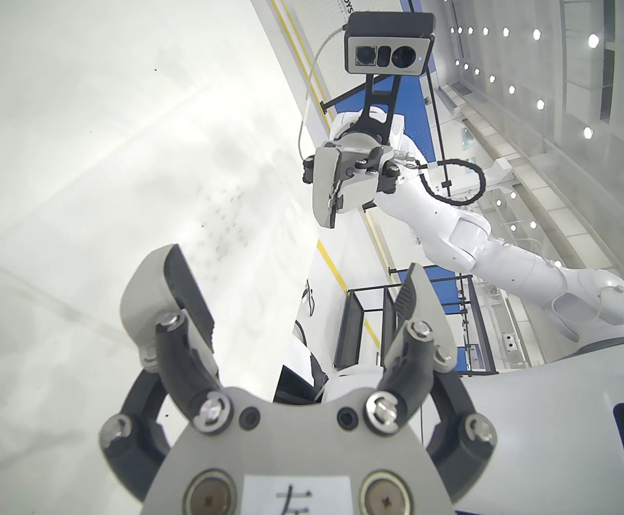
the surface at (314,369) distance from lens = 39.7 inches.
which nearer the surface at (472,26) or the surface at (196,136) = The surface at (196,136).
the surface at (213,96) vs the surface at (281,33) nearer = The surface at (213,96).
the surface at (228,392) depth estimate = 2.5 inches.
